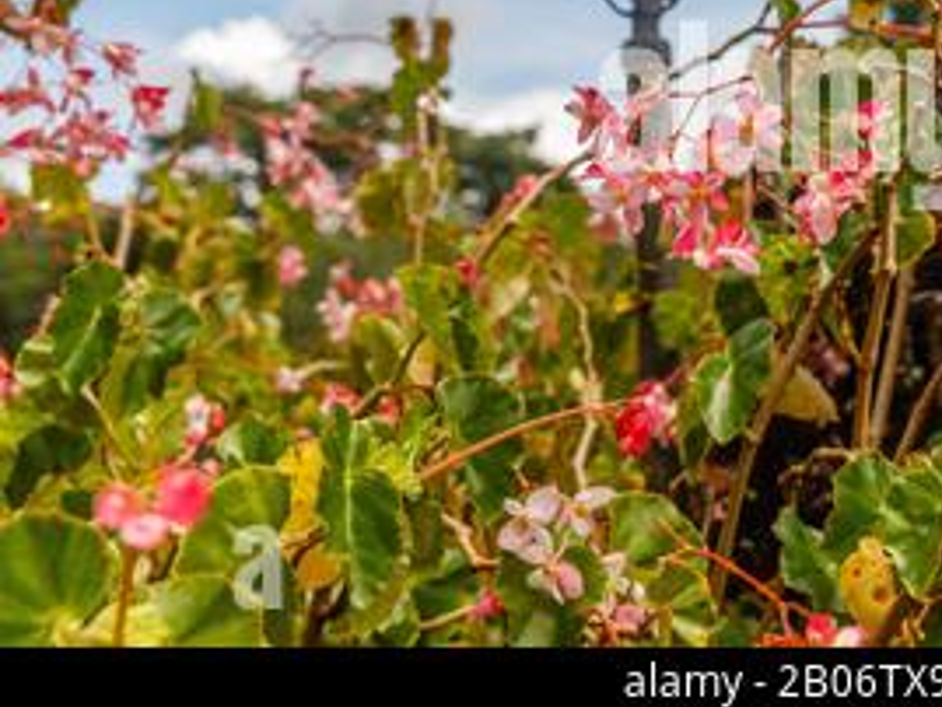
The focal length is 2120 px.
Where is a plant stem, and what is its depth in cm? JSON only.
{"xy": [772, 407], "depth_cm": 93.1}
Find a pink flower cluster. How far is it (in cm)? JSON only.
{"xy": [670, 183], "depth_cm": 89.0}
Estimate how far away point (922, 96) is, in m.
0.915
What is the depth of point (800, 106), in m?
0.950
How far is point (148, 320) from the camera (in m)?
0.981
